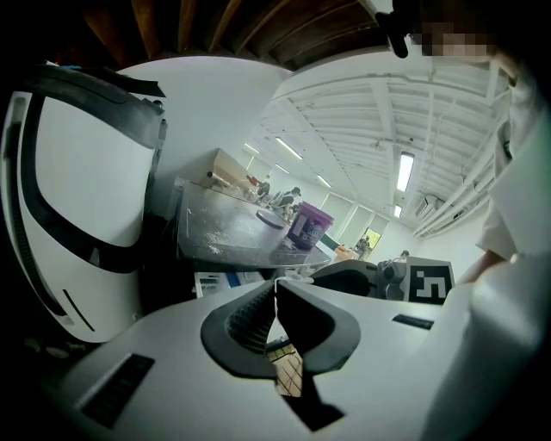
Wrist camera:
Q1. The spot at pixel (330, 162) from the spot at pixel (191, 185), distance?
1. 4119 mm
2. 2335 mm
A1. 1. 4119 mm

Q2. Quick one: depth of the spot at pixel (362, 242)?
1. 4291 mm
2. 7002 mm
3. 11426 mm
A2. 1. 4291 mm

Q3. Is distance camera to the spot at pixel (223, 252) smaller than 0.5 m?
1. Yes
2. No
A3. 1. Yes

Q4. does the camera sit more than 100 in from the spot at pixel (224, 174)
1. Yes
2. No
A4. 2. No

